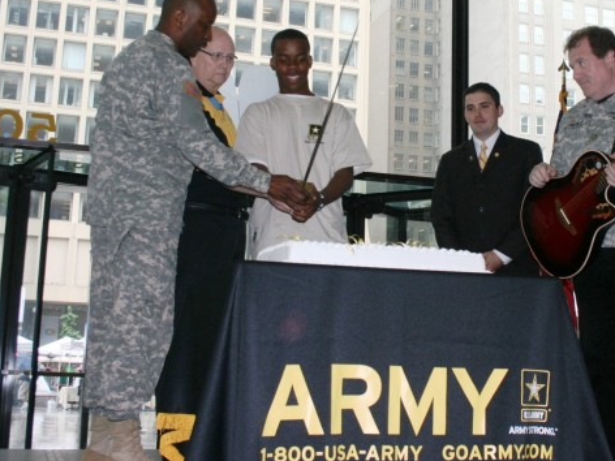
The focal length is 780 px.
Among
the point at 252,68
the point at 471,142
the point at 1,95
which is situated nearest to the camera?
the point at 471,142

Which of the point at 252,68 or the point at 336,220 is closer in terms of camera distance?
the point at 336,220

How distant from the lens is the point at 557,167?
2.91 metres

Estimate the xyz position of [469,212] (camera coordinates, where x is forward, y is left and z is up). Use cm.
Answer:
(316, -66, 7)

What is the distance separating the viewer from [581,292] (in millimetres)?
2787

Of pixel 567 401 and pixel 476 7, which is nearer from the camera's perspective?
pixel 567 401

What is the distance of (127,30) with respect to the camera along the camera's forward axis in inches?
1265

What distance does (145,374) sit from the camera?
2080mm

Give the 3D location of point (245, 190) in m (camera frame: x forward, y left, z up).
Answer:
(2.20, 0.18, 0.11)

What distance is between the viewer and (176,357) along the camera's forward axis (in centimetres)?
243

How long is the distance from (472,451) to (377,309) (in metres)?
0.36

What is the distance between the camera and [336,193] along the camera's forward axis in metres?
2.53

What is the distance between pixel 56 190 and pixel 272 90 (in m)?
1.51

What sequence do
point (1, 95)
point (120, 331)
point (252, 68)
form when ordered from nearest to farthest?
point (120, 331) < point (252, 68) < point (1, 95)

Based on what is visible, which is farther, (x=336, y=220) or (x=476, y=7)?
(x=476, y=7)

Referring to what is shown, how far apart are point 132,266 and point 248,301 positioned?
634 mm

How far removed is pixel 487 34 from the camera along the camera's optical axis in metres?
5.49

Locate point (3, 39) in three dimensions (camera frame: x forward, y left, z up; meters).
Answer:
(34.45, 13.51, 8.48)

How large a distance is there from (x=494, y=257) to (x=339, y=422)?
148 centimetres

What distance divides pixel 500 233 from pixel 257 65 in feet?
6.17

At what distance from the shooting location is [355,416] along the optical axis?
1.59 m

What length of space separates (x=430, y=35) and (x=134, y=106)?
4.32 metres

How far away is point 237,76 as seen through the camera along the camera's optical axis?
14.6 feet
